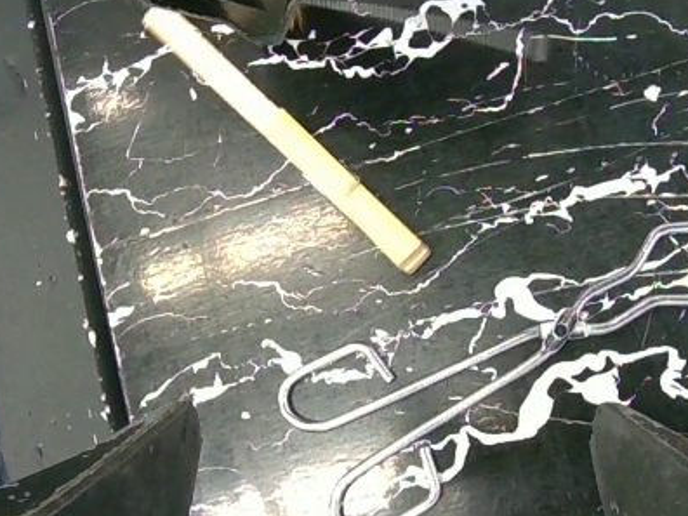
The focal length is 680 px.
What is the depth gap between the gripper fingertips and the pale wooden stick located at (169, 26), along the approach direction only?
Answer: 0.234 m.
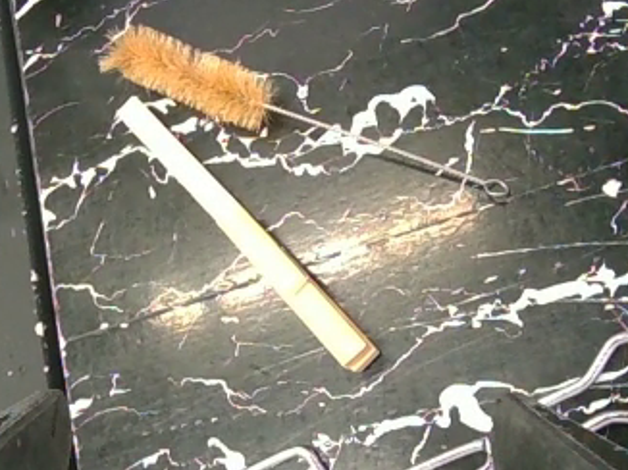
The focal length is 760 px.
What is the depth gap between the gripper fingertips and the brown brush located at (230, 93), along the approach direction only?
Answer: 0.215 m.
